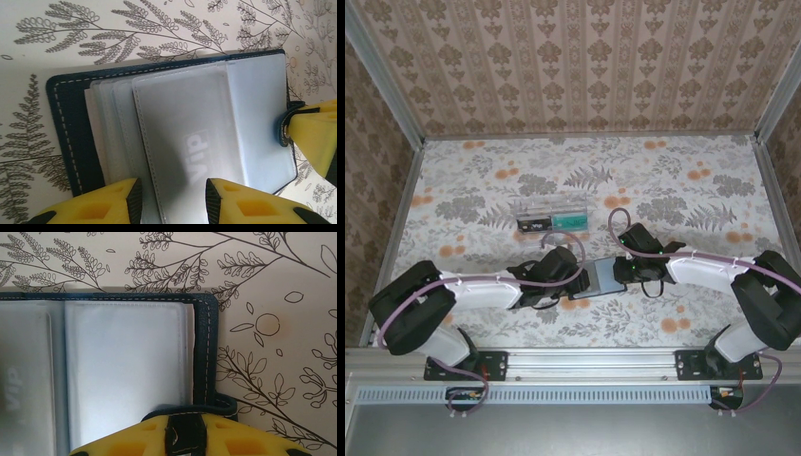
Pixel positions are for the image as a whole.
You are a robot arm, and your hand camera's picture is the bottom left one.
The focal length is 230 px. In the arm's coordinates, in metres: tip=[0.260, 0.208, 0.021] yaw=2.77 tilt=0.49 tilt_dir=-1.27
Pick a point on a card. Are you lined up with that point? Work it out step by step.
Card: at (14, 403)
Where the gripper would land: (185, 425)
Gap right in the picture ≈ -0.094 m
Gap up in the picture ≈ 0.001 m
Picture right, in the arm's axes = (cos(yaw), sin(yaw)) = (cos(2.77), sin(2.77)) = (-0.932, 0.363)
Picture up, in the arm's axes = (-sin(yaw), cos(yaw)) = (-0.363, -0.932)
Move = gap right * picture right + gap up * picture up = -0.094 * (-0.932, 0.363) + 0.001 * (-0.363, -0.932) = (0.087, -0.035) m
New position = tip + move = (0.260, 0.208) + (0.087, -0.035) = (0.347, 0.173) m
Distance to move = sqrt(0.087^2 + (-0.035)^2) = 0.094 m
Lined up (within 0.02 m)? 0.094 >= 0.02, so no
